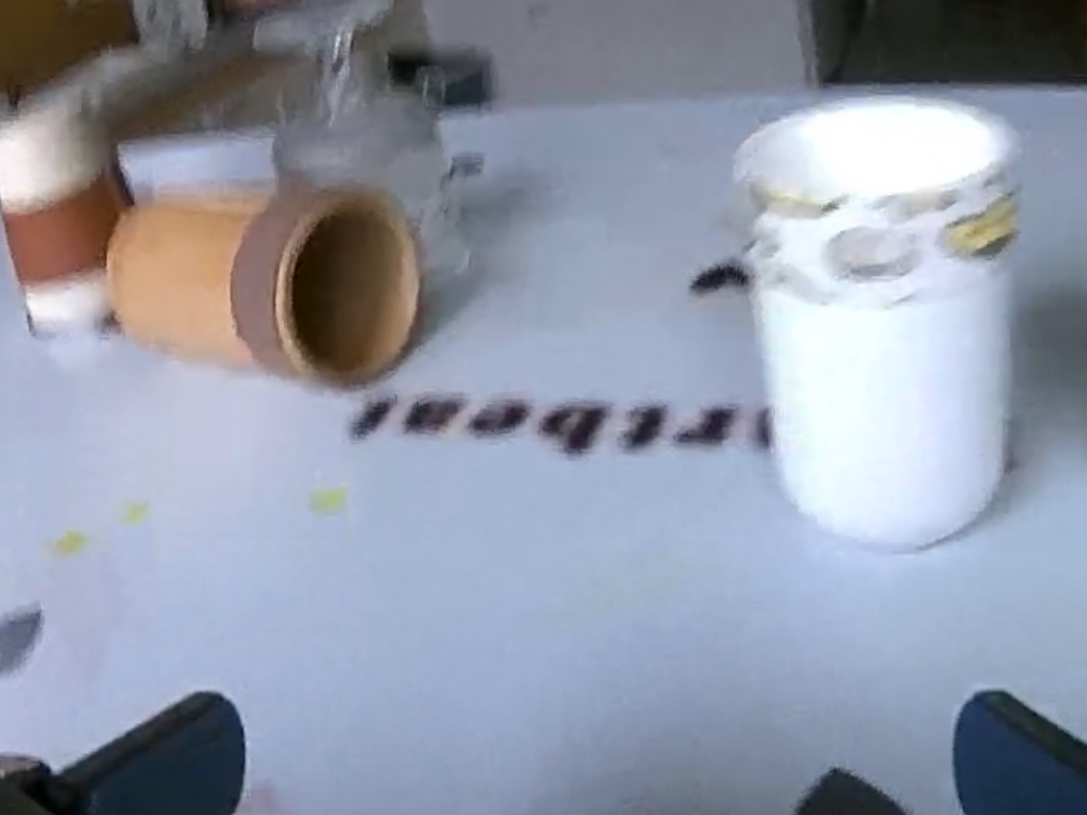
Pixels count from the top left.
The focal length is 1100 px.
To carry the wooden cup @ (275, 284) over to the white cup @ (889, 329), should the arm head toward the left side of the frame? no
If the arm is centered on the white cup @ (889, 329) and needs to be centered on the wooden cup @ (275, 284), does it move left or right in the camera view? left
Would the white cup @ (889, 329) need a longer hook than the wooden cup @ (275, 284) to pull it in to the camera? no
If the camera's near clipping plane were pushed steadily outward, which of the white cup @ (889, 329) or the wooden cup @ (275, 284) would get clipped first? the white cup
